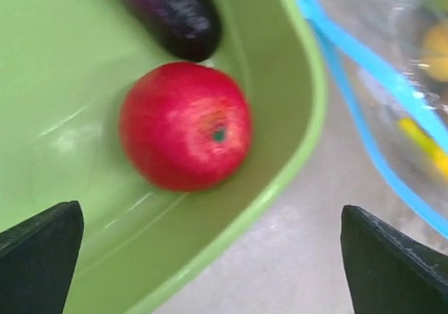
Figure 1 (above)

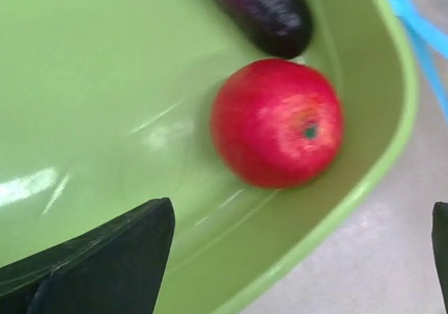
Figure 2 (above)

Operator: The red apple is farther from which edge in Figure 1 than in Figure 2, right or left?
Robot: right
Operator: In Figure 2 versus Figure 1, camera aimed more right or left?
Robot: left
